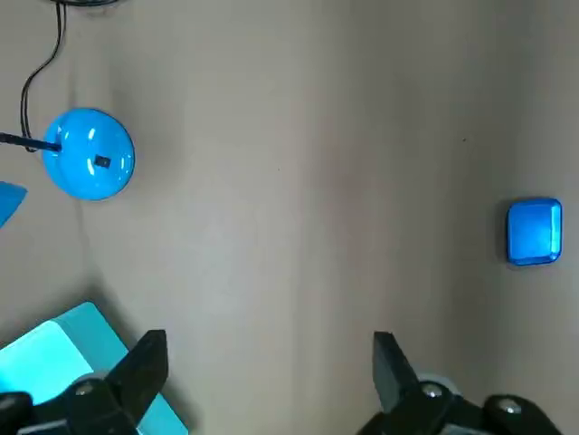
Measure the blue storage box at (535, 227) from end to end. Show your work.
Real size ≈ 10.5 cm
Edges: (535, 199), (535, 264)
Apparent size = 264 - 199 = 65 px
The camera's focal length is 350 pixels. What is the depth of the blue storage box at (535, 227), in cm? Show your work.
Depth = focal length · real size / apparent size = 350 · 10.5 / 65 = 56.5 cm
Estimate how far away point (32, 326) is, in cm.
59.7
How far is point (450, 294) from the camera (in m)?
0.603
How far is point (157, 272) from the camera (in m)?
0.587
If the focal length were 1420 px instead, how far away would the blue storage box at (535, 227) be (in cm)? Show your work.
Depth = focal length · real size / apparent size = 1420 · 10.5 / 65 = 229.4 cm
